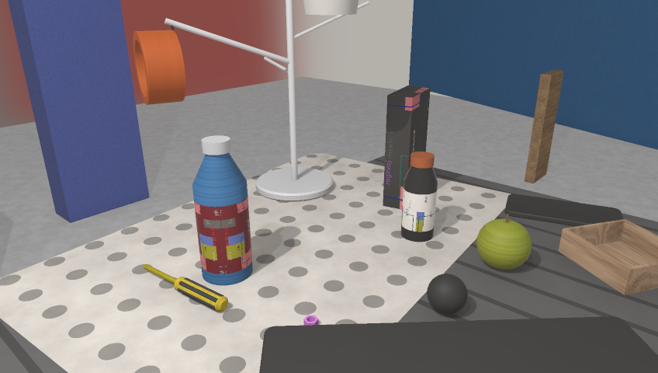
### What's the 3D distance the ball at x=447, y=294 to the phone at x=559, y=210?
336 mm

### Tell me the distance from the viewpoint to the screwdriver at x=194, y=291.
515 mm

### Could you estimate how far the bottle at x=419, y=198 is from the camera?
626 mm

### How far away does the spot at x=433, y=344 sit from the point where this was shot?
439 mm

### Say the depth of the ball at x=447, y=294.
480 mm

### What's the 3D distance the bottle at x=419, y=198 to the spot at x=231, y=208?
243 mm

